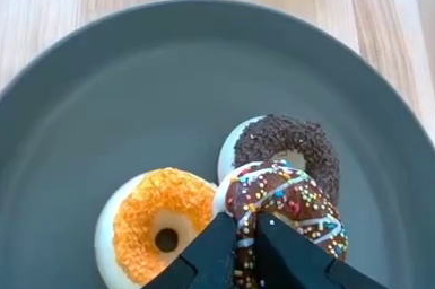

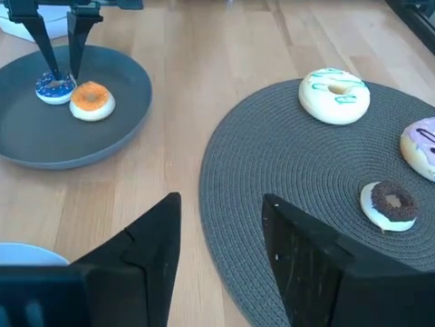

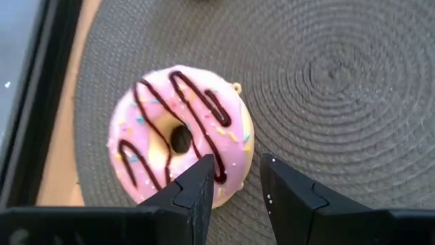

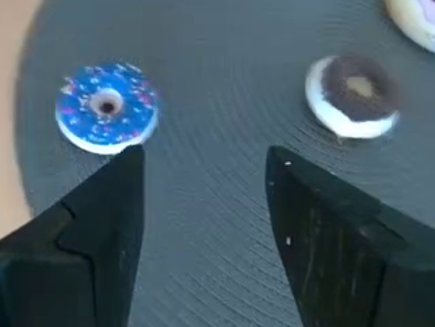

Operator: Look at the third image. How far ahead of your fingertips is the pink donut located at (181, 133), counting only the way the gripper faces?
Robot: ~2.5cm
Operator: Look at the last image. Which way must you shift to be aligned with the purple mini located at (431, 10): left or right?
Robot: right
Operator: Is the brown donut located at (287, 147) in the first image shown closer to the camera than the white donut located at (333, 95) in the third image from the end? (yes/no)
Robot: yes
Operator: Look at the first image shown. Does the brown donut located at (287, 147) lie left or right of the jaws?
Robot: right
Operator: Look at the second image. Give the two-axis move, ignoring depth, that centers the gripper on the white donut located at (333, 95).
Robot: right: 15.0cm, up: 1.1cm
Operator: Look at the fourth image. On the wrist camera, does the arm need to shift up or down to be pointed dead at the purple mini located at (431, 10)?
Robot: up
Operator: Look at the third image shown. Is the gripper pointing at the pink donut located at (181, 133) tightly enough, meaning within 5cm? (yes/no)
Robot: yes
